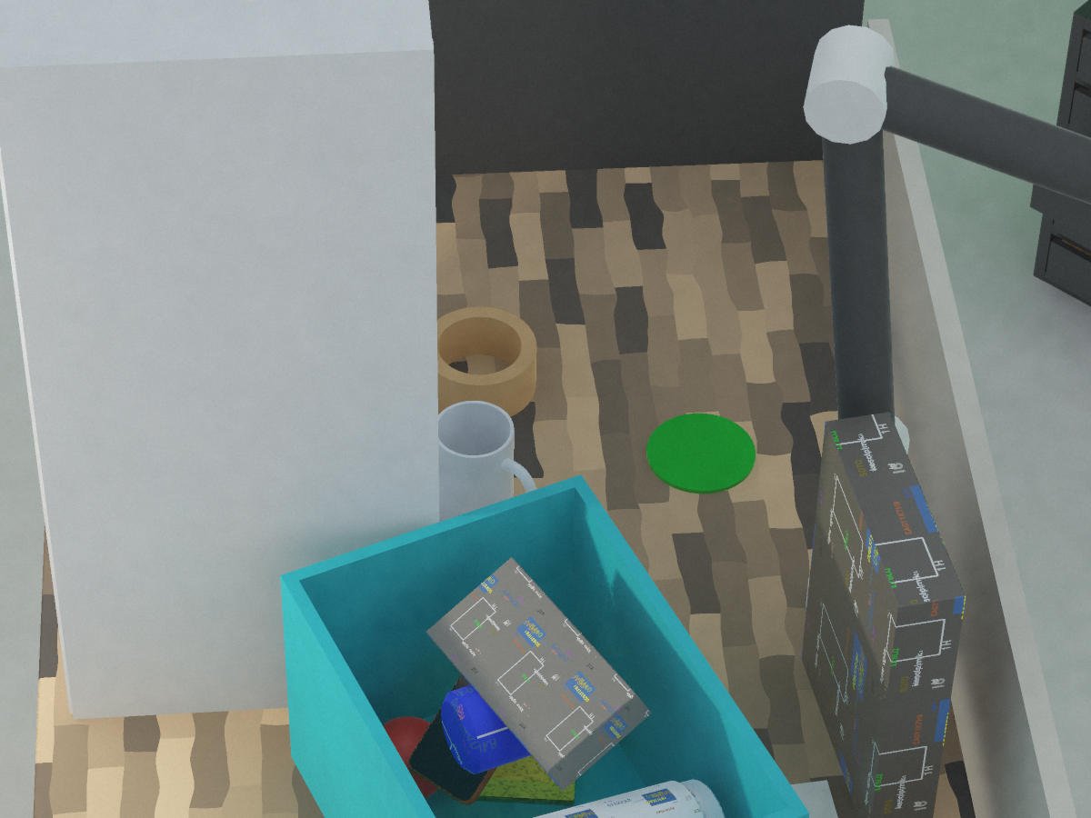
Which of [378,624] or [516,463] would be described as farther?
[516,463]

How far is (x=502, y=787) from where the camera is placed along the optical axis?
276.3 cm

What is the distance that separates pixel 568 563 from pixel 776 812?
36.9cm

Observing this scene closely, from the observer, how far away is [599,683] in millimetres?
2587

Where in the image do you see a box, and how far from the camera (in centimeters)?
[880,620], 261.3 centimeters

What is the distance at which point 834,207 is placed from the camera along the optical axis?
8.531 ft

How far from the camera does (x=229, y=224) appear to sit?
97.19 inches

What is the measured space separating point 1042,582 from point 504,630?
1.642 meters

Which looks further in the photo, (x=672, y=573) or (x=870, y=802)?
(x=672, y=573)

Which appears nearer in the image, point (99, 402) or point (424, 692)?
point (99, 402)

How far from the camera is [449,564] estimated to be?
2723 mm

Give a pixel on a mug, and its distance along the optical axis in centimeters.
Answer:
(476, 458), 291.7 centimeters

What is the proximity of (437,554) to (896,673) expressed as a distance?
0.377 metres

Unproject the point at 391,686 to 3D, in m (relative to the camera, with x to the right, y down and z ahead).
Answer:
(-0.126, 0.227, 2.792)

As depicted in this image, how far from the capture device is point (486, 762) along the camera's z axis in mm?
2622

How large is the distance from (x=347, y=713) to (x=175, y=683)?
0.896ft

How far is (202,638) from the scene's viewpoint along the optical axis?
2780mm

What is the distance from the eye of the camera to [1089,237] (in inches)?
170.06

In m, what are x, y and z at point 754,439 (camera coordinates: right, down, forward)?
(0.188, 0.027, 3.081)
